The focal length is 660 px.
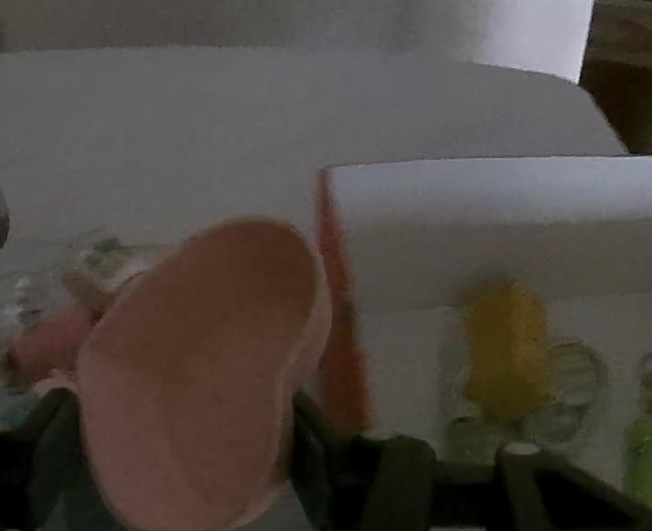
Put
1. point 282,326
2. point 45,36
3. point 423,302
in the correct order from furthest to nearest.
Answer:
point 45,36, point 423,302, point 282,326

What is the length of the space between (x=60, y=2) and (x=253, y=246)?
1.349 meters

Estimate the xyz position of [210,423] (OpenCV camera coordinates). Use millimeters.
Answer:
(-23, 33, 132)

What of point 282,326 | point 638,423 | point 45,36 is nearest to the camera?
point 282,326

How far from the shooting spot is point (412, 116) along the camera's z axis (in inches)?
22.69

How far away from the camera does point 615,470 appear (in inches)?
12.98

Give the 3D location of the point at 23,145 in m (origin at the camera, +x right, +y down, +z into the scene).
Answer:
(-0.264, -0.107, 0.534)

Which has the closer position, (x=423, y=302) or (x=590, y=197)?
(x=590, y=197)

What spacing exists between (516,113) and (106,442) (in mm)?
544

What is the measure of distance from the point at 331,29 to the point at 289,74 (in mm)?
767

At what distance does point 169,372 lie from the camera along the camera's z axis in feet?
0.463

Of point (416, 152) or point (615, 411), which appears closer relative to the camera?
point (615, 411)

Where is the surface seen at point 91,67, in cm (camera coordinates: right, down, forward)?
(-23.8, -20.8, 63.4)

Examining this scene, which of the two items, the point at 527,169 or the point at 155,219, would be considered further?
the point at 155,219

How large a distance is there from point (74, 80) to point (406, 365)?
45.3 cm

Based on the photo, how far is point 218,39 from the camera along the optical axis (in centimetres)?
132.9

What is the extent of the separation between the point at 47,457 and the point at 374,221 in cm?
27.2

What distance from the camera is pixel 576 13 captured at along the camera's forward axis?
1285mm

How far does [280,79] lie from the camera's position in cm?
61.4

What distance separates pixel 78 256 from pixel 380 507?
13.29 inches

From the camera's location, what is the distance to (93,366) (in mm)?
136

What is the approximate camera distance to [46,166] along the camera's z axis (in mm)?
512

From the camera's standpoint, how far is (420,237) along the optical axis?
1.211 feet
